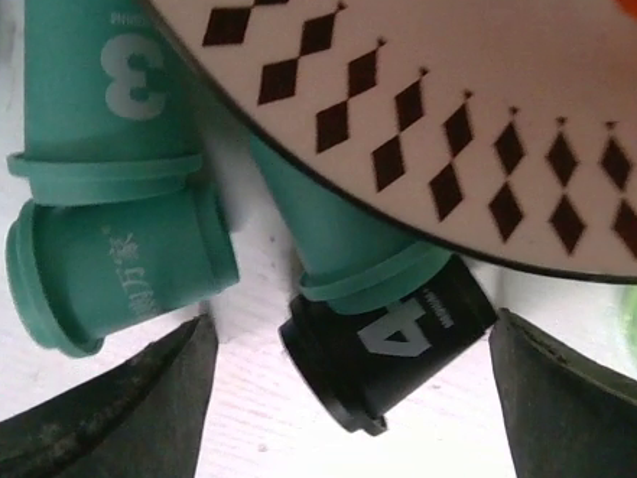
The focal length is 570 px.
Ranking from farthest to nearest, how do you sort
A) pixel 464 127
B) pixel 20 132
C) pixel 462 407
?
pixel 462 407
pixel 20 132
pixel 464 127

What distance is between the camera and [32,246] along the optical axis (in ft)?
0.358

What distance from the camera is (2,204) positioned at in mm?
135

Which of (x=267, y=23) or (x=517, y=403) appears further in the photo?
(x=517, y=403)

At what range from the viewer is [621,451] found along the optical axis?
79 mm

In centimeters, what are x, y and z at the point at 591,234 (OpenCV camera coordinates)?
(5.0, -0.1, 10.4)

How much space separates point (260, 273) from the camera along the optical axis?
0.465ft

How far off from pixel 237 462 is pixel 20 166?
111 mm

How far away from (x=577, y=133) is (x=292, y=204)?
0.058 meters

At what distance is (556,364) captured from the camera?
103 millimetres

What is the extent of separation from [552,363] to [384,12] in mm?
72

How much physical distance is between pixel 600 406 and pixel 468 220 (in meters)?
0.037

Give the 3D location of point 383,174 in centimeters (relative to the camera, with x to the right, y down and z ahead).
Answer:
(1.1, -1.1, 9.9)

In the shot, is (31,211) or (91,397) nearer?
(91,397)

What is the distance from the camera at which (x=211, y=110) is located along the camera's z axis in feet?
0.408

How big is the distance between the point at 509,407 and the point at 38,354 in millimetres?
123

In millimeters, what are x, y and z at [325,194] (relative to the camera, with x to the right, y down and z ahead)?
(1, -9, 109)

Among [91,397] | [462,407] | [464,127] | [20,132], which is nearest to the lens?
[91,397]

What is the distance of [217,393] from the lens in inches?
6.26

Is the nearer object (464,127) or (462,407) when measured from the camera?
(464,127)

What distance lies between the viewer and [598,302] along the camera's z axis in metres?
0.143

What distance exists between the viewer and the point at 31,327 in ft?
0.368
